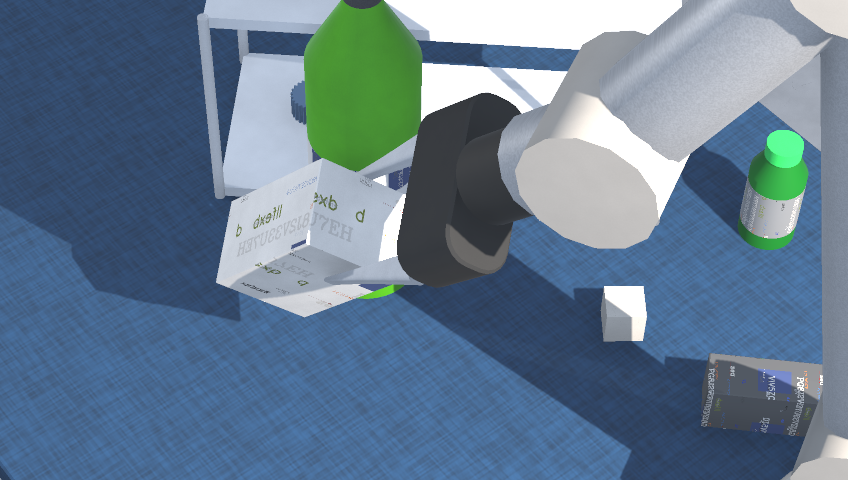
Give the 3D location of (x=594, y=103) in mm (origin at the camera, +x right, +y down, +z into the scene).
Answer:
(100, -80, 1133)

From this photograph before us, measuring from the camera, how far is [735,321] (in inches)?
61.97

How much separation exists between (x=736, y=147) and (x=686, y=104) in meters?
0.617

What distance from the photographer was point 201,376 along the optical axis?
5.020ft

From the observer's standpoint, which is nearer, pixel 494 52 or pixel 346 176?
pixel 346 176

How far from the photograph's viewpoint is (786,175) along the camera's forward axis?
1.562 meters

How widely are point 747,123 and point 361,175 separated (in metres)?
0.464

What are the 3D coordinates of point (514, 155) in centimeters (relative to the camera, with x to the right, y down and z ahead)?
(5.6, -5.2, 119.7)

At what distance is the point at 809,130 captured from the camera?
8.575ft

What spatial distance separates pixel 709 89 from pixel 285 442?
1.782ft

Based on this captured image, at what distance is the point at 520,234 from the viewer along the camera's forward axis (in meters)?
1.631

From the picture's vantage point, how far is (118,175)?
166.7cm

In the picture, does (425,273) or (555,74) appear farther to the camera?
(555,74)

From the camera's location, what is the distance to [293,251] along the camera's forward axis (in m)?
1.371

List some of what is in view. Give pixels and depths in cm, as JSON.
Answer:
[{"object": "box", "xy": [309, 237], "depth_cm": 135.8}]

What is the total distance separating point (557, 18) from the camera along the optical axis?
1.501 m

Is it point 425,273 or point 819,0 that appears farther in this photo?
point 425,273

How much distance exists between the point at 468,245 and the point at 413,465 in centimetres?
28.6
